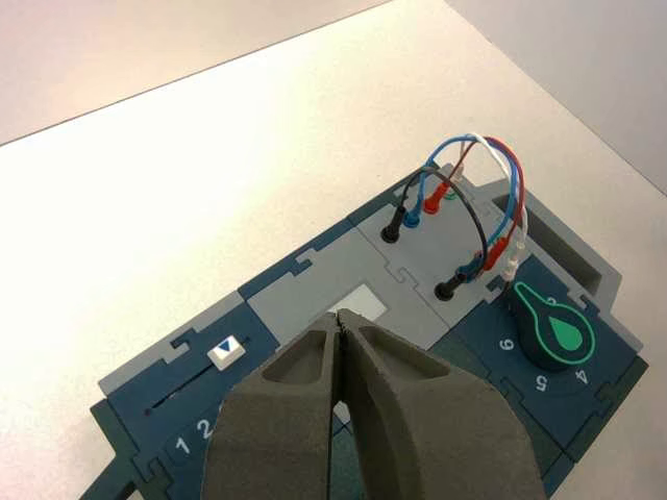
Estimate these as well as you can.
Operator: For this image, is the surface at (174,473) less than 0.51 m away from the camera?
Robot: Yes.
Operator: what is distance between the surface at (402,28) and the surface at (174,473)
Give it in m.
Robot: 0.572 m.
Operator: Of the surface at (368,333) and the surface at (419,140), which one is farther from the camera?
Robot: The surface at (419,140).
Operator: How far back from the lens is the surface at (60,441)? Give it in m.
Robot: 0.308 m.
